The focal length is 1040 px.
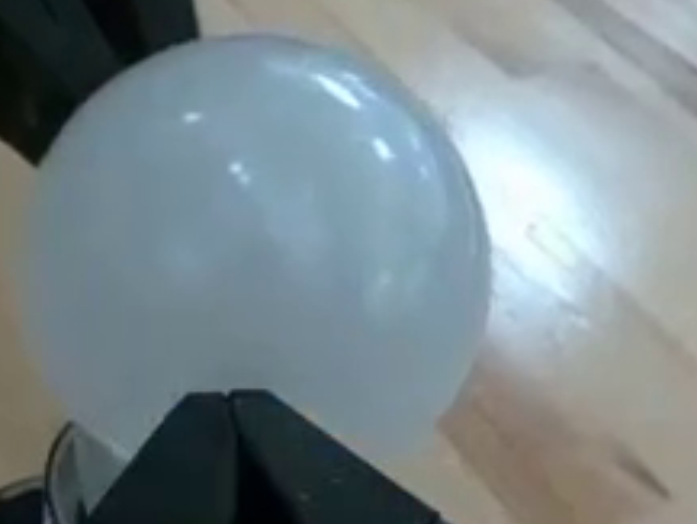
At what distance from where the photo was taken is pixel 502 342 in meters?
0.317

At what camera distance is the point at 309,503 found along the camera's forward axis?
7.9cm

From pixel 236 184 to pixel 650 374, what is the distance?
0.755ft

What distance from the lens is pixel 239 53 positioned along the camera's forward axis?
5.06 inches

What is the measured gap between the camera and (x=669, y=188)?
396 mm

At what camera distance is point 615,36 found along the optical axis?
47.3 cm

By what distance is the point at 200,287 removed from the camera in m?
0.116

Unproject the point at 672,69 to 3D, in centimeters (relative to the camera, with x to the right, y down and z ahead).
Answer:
(13.1, -8.0, 46.2)

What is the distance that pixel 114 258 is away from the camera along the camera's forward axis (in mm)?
118

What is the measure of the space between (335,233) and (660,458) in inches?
8.06

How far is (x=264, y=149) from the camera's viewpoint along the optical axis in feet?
0.394

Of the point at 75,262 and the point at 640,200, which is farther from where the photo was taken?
the point at 640,200

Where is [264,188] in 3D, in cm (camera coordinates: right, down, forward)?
(-1.0, -0.8, 11.8)

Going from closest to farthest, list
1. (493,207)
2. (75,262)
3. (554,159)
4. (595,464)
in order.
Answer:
1. (75,262)
2. (595,464)
3. (493,207)
4. (554,159)

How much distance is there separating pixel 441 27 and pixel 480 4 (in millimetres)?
34

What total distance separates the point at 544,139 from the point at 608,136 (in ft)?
0.091

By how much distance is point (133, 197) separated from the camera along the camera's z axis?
119mm

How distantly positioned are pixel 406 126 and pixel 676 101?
339mm

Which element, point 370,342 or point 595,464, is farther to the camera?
point 595,464

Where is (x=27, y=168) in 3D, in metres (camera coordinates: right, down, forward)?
(-0.102, -0.030, 0.321)

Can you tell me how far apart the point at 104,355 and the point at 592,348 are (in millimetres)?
229

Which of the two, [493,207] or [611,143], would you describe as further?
[611,143]

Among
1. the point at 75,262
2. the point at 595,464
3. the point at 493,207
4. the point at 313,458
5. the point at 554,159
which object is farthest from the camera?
the point at 554,159
